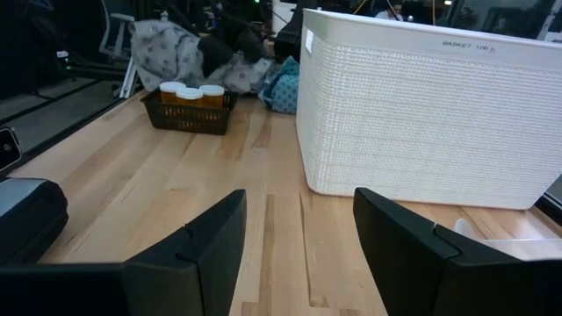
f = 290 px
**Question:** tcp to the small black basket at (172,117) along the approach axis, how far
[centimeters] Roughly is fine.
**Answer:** 38 cm

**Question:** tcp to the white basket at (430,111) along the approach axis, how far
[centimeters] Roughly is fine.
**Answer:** 22 cm

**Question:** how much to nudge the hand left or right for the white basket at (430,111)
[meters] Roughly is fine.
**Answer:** Right 0.16 m

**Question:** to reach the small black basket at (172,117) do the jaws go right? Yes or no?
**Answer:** No

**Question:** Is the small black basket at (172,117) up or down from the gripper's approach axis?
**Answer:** Down

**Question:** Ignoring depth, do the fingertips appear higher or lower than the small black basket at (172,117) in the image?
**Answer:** Lower

